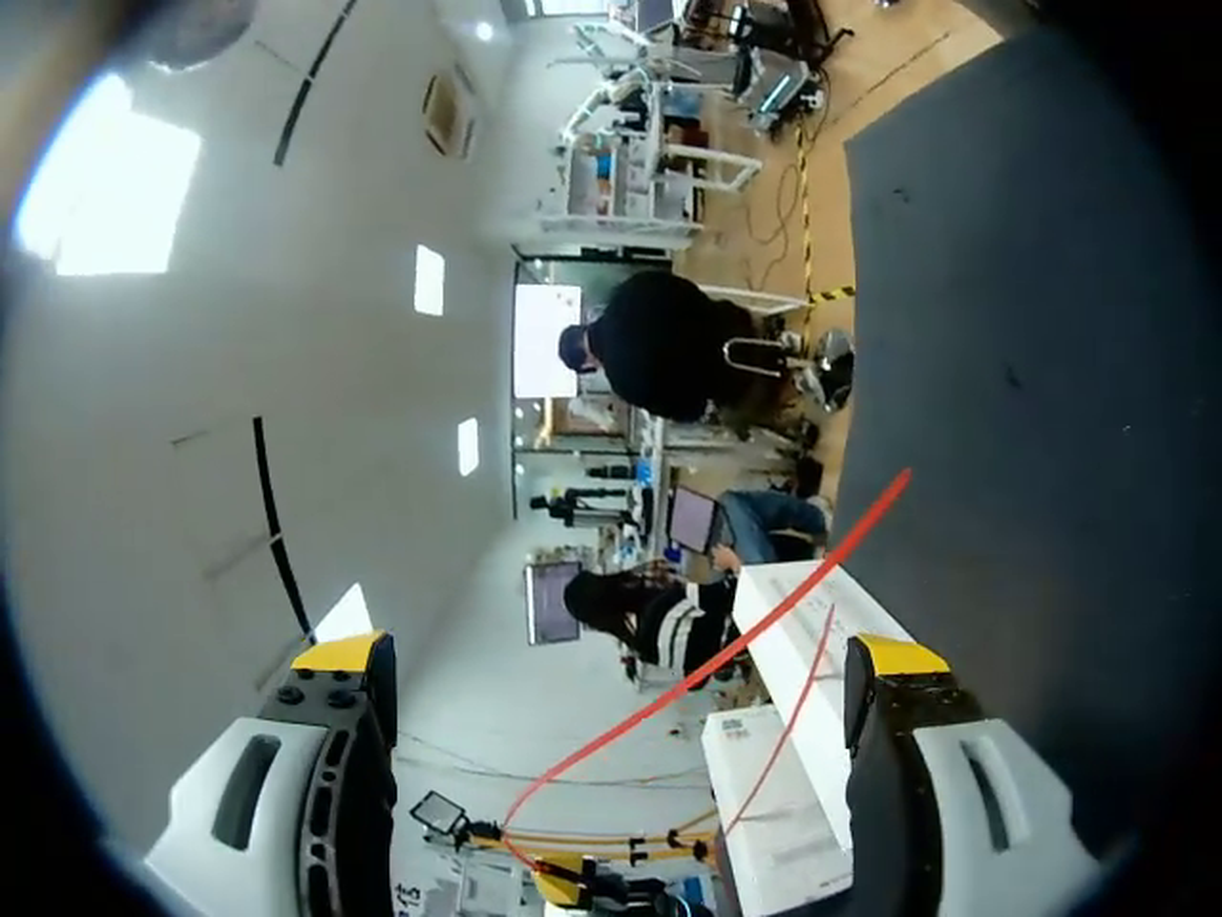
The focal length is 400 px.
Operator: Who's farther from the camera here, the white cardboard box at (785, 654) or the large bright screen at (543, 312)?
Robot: The large bright screen lies farther out.
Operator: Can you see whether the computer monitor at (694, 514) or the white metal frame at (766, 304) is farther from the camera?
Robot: The white metal frame, I'd say.
